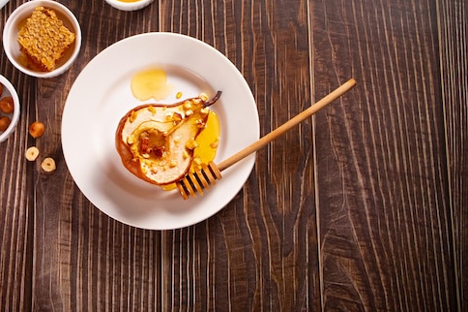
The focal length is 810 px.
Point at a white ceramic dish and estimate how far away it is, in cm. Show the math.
Position in the image: (118, 99)
Endpoints: (91, 200), (217, 50)
Apparent span = sqrt((217 - 91)**2 + (200 - 50)**2) = 196 px
True span ~ 16.4 cm
Depth = focal length * true span / apparent span = 810 * 16.4 / 196 = 67.8 cm
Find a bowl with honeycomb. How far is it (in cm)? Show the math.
Position in the image: (42, 38)
Endpoints: (13, 12), (72, 64)
Apparent span = sqrt((72 - 13)**2 + (64 - 12)**2) = 79 px
True span ~ 6.7 cm
Depth = focal length * true span / apparent span = 810 * 6.7 / 79 = 68.7 cm
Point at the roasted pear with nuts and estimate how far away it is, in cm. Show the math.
Position in the image: (161, 139)
Endpoints: (126, 167), (219, 93)
Apparent span = sqrt((219 - 126)**2 + (167 - 93)**2) = 119 px
True span ~ 9.6 cm
Depth = focal length * true span / apparent span = 810 * 9.6 / 119 = 65.3 cm
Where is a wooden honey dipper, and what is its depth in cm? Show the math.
Position in the image: (217, 170)
Endpoints: (180, 193), (356, 82)
Apparent span = sqrt((356 - 180)**2 + (193 - 82)**2) = 208 px
True span ~ 17.1 cm
Depth = focal length * true span / apparent span = 810 * 17.1 / 208 = 66.6 cm
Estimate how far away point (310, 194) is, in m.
0.706
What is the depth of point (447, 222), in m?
0.710
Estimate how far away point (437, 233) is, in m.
0.710
